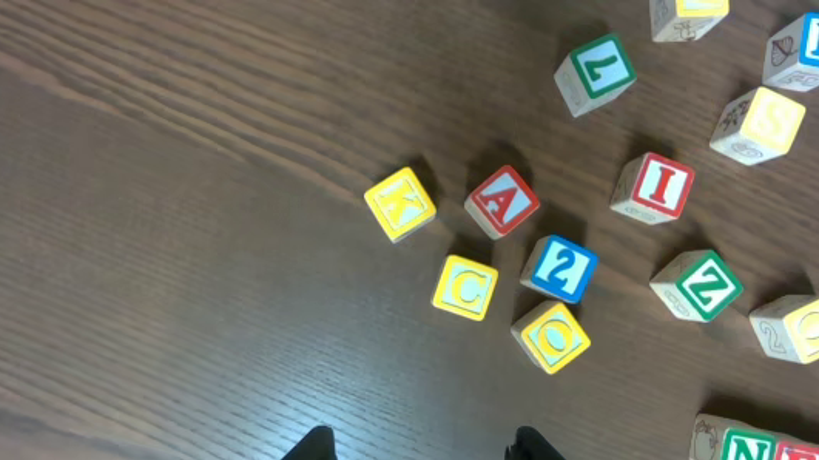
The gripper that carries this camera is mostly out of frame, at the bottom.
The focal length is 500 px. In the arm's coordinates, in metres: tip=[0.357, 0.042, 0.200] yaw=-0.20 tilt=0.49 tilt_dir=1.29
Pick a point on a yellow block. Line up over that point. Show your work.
Yellow block: at (400, 201)
Spot straight below the gripper: (402, 346)
Offset right in the picture ~ -0.002 m
Offset up in the picture ~ 0.081 m
Picture right, in the arm's axes = (cos(yaw), sin(yaw)) = (cos(-0.20), sin(-0.20)) = (0.980, -0.199)
Picture up, in the arm's axes = (-sin(yaw), cos(yaw)) = (0.199, 0.980)
Move = offset right * picture right + offset up * picture up = -0.002 * (0.980, -0.199) + 0.081 * (0.199, 0.980) = (0.014, 0.080) m
Target = tip + move = (0.357, 0.042) + (0.014, 0.080) = (0.371, 0.122) m
Length of the move = sqrt(0.014**2 + 0.080**2) = 0.081 m
Already lined up (within 0.02 m)? 0.081 >= 0.02, so no
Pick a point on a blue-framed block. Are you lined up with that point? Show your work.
Blue-framed block: at (546, 278)
Spot straight below the gripper: (402, 346)
Offset right in the picture ~ 0.079 m
Offset up in the picture ~ 0.040 m
Picture right, in the arm's axes = (cos(yaw), sin(yaw)) = (cos(-0.20), sin(-0.20)) = (0.980, -0.199)
Picture up, in the arm's axes = (-sin(yaw), cos(yaw)) = (0.199, 0.980)
Move = offset right * picture right + offset up * picture up = 0.079 * (0.980, -0.199) + 0.040 * (0.199, 0.980) = (0.085, 0.023) m
Target = tip + move = (0.357, 0.042) + (0.085, 0.023) = (0.442, 0.065) m
Length of the move = sqrt(0.085**2 + 0.023**2) = 0.088 m
Lined up (within 0.02 m)? 0.088 >= 0.02, so no
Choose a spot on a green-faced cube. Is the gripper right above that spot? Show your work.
Green-faced cube: at (697, 286)
Spot straight below the gripper: (402, 346)
Offset right in the picture ~ 0.164 m
Offset up in the picture ~ 0.036 m
Picture right, in the arm's axes = (cos(yaw), sin(yaw)) = (cos(-0.20), sin(-0.20)) = (0.980, -0.199)
Picture up, in the arm's axes = (-sin(yaw), cos(yaw)) = (0.199, 0.980)
Move = offset right * picture right + offset up * picture up = 0.164 * (0.980, -0.199) + 0.036 * (0.199, 0.980) = (0.168, 0.003) m
Target = tip + move = (0.357, 0.042) + (0.168, 0.003) = (0.525, 0.045) m
Length of the move = sqrt(0.168**2 + 0.003**2) = 0.168 m
Lined up (within 0.02 m)? 0.168 >= 0.02, so no
